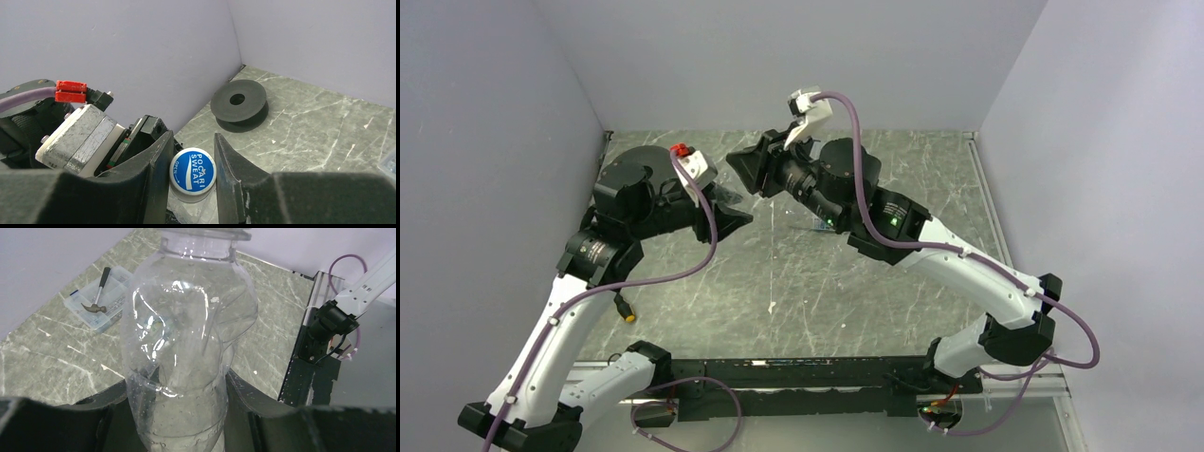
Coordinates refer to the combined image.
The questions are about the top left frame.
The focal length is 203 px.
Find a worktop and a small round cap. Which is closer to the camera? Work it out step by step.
Worktop: pixel (317, 121), depth: about 62.6 cm
Small round cap: pixel (192, 171), depth: about 12.0 cm
Comparison: 12.0 < 62.6
Answer: small round cap
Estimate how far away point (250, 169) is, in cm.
7.9
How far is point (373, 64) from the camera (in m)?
0.536
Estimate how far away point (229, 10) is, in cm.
78.4
